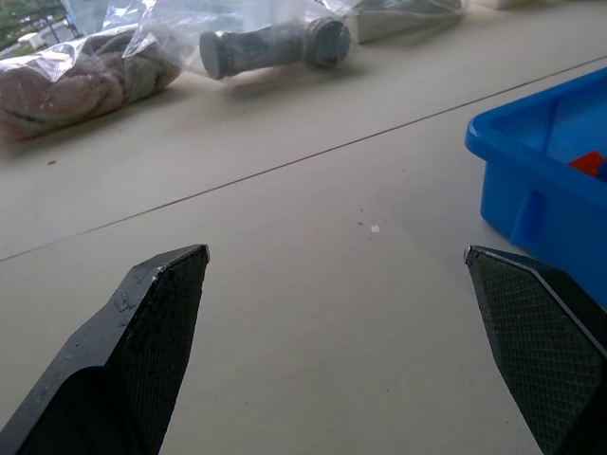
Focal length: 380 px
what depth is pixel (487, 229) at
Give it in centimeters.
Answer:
The camera is 20.1 centimetres from pixel (487, 229).
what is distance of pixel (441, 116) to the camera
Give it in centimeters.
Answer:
I'd estimate 29.7 centimetres.
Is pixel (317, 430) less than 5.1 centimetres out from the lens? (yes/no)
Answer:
No.
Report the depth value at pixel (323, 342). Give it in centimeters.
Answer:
It's about 16.0 centimetres away.
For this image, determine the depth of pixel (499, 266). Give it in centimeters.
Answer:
It's roughly 8.4 centimetres from the lens.
